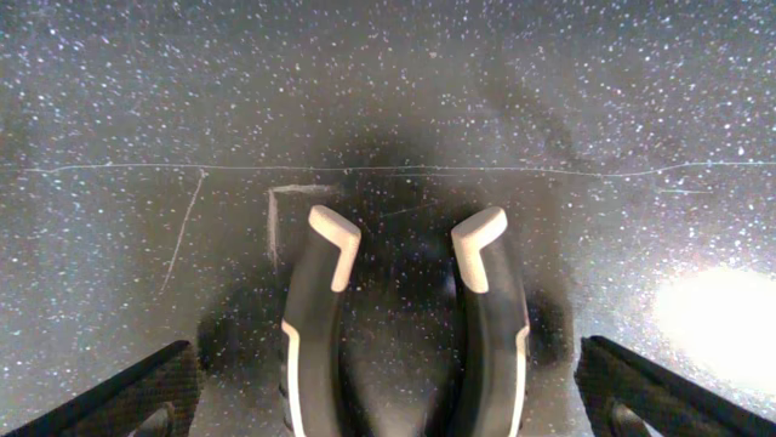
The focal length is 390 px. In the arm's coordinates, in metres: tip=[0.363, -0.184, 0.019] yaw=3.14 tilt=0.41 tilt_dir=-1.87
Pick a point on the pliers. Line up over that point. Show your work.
Pliers: at (318, 317)
Going straight down, the gripper lands at: (379, 356)
Gap right in the image ≈ -0.015 m
Gap up in the image ≈ 0.016 m
Image right, in the arm's axes = (cos(yaw), sin(yaw)) = (cos(3.14), sin(3.14)) = (-1.000, 0.002)
Image up, in the arm's axes = (-sin(yaw), cos(yaw)) = (-0.002, -1.000)
Move = gap right · image right + gap up · image up = -0.015 · (-1.000, 0.002) + 0.016 · (-0.002, -1.000) = (0.015, -0.016) m
New position = tip + move = (0.363, -0.184) + (0.015, -0.016) = (0.378, -0.200) m
Distance to move = √(0.015² + (-0.016)²) = 0.022 m
Lined up before the move (within 0.02 m)? 0.022 ≥ 0.02, so no
